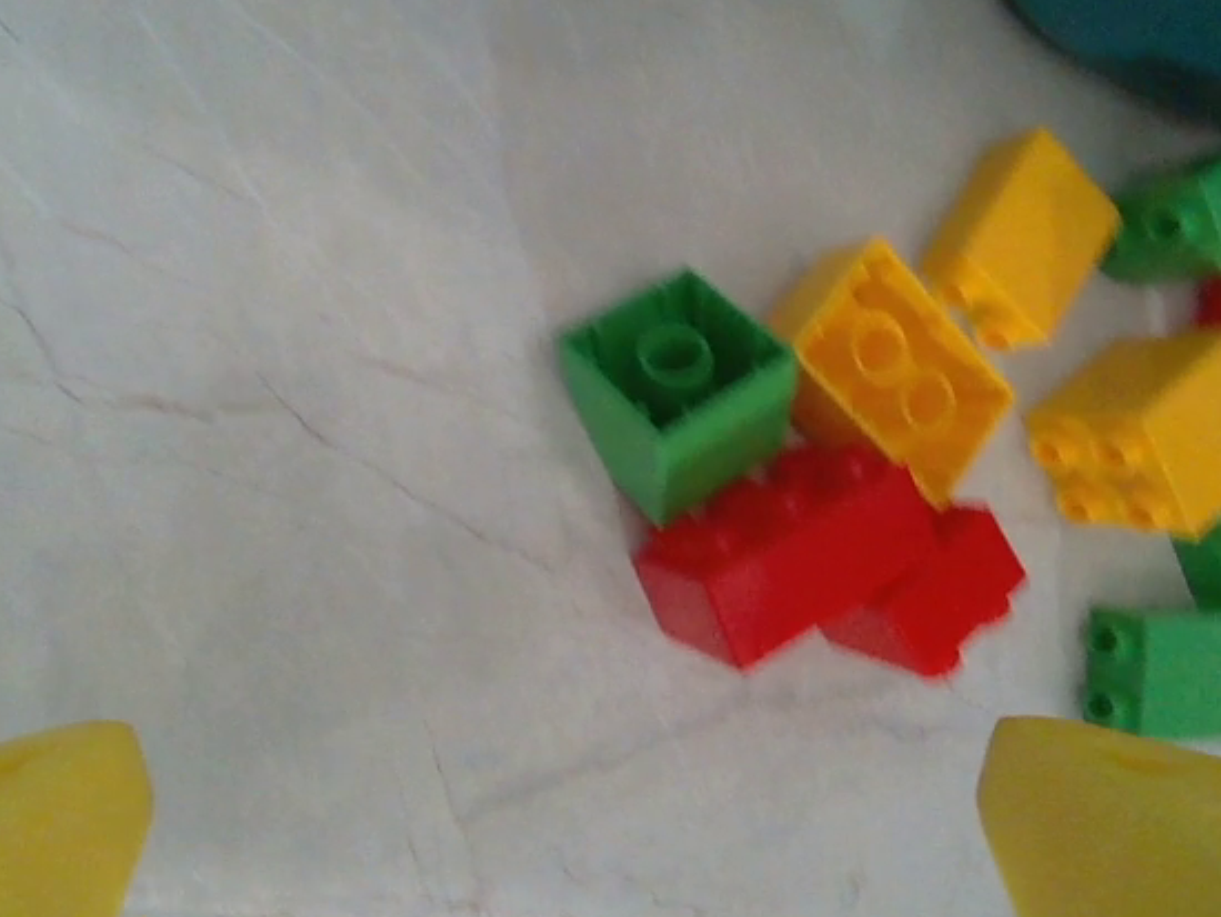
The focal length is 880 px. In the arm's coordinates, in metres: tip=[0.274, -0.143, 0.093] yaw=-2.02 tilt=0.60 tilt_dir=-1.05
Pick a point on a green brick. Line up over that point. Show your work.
Green brick: at (680, 385)
Where the gripper would land: (411, 637)
Offset right in the picture ≈ 0.043 m
Offset up in the picture ≈ 0.046 m
Picture right, in the arm's axes = (cos(yaw), sin(yaw)) = (cos(-2.02), sin(-2.02)) = (-0.434, -0.901)
Picture up, in the arm's axes = (-sin(yaw), cos(yaw)) = (0.901, -0.434)
Move = offset right · picture right + offset up · picture up = 0.043 · (-0.434, -0.901) + 0.046 · (0.901, -0.434) = (0.023, -0.059) m
Goal = tip + move = (0.274, -0.143) + (0.023, -0.059) = (0.297, -0.202) m
Distance to move = √(0.023² + (-0.059)²) = 0.063 m
Lined up already (within 0.02 m)? 0.063 ≥ 0.02, so no
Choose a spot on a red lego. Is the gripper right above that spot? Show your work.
Red lego: at (793, 547)
Where the gripper would land: (411, 637)
Offset right in the picture ≈ 0.062 m
Offset up in the picture ≈ 0.017 m
Picture right, in the arm's axes = (cos(yaw), sin(yaw)) = (cos(-2.02), sin(-2.02)) = (-0.434, -0.901)
Picture up, in the arm's axes = (-sin(yaw), cos(yaw)) = (0.901, -0.434)
Move = offset right · picture right + offset up · picture up = 0.062 · (-0.434, -0.901) + 0.017 · (0.901, -0.434) = (-0.012, -0.063) m
Goal = tip + move = (0.274, -0.143) + (-0.012, -0.063) = (0.262, -0.206) m
Distance to move = √((-0.012)² + (-0.063)²) = 0.064 m
Lined up (within 0.02 m)? 0.064 ≥ 0.02, so no
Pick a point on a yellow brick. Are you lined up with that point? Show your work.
Yellow brick: at (1162, 429)
Where the gripper would land: (411, 637)
Offset right in the picture ≈ 0.154 m
Offset up in the picture ≈ 0.038 m
Picture right, in the arm's axes = (cos(yaw), sin(yaw)) = (cos(-2.02), sin(-2.02)) = (-0.434, -0.901)
Picture up, in the arm's axes = (-sin(yaw), cos(yaw)) = (0.901, -0.434)
Move = offset right · picture right + offset up · picture up = 0.154 · (-0.434, -0.901) + 0.038 · (0.901, -0.434) = (-0.033, -0.155) m
Goal = tip + move = (0.274, -0.143) + (-0.033, -0.155) = (0.241, -0.298) m
Distance to move = √((-0.033)² + (-0.155)²) = 0.158 m
Lined up (within 0.02 m)? 0.158 ≥ 0.02, so no
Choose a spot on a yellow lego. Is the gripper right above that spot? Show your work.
Yellow lego: at (891, 374)
Where the gripper would land: (411, 637)
Offset right in the picture ≈ 0.090 m
Offset up in the picture ≈ 0.050 m
Picture right, in the arm's axes = (cos(yaw), sin(yaw)) = (cos(-2.02), sin(-2.02)) = (-0.434, -0.901)
Picture up, in the arm's axes = (-sin(yaw), cos(yaw)) = (0.901, -0.434)
Move = offset right · picture right + offset up · picture up = 0.090 · (-0.434, -0.901) + 0.050 · (0.901, -0.434) = (0.006, -0.103) m
Goal = tip + move = (0.274, -0.143) + (0.006, -0.103) = (0.280, -0.246) m
Distance to move = √(0.006² + (-0.103)²) = 0.103 m
Lined up (within 0.02 m)? 0.103 ≥ 0.02, so no
